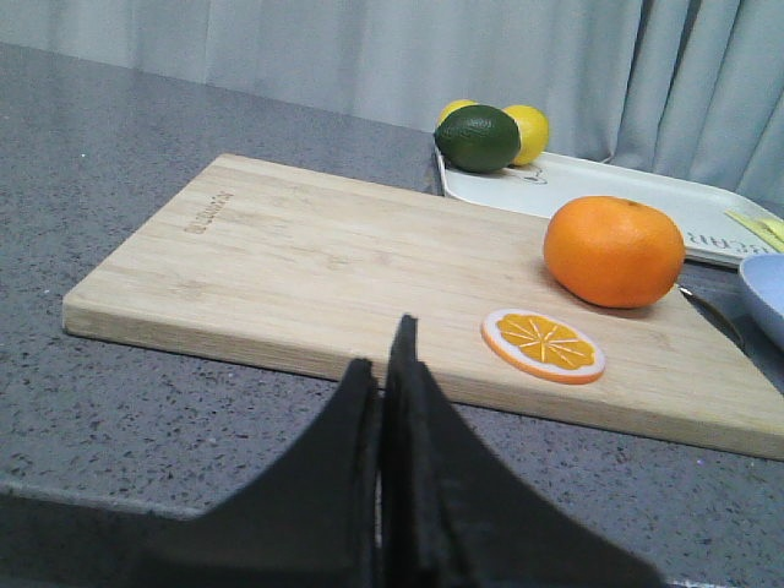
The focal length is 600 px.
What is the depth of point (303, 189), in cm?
42.3
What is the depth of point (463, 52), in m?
0.74
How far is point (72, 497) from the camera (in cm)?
18.2
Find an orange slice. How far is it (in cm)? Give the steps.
Pixel: (545, 348)
Opposite edges: (484, 320), (601, 372)
Size in the image = sqrt((601 - 484)^2 + (372 - 320)^2) = 128 px
True size ≈ 5.8 cm
Distance from the camera = focal length * true size / size in the image = 600 * 5.8 / 128 = 27.2 cm
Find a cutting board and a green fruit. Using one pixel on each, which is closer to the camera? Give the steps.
Cutting board: pixel (273, 266), depth ≈ 30.8 cm
Green fruit: pixel (478, 137), depth ≈ 58.1 cm
Compare the depths: 30.8 < 58.1
Closer: cutting board
